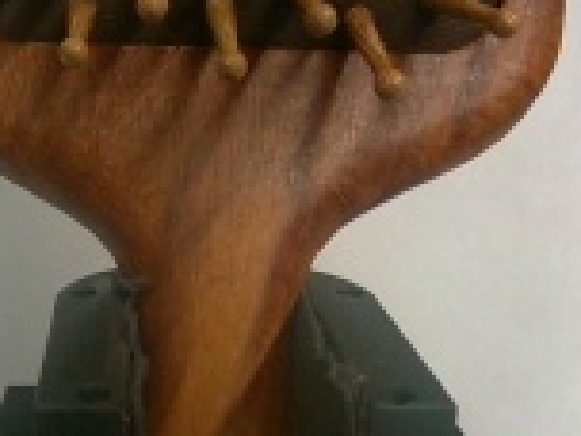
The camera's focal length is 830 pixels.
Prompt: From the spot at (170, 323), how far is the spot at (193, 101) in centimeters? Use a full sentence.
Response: In the real scene, the spot at (170, 323) and the spot at (193, 101) are separated by 2.2 cm, point to point.

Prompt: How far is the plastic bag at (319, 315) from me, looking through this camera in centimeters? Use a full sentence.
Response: I don't see the plastic bag anywhere in the frame.

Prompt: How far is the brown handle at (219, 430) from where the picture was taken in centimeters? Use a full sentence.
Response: By my estimate, the brown handle at (219, 430) is 8.3 cm from the camera.

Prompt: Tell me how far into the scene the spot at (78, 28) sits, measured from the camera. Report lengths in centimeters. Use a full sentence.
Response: The spot at (78, 28) appears at a camera distance of 7.7 cm.

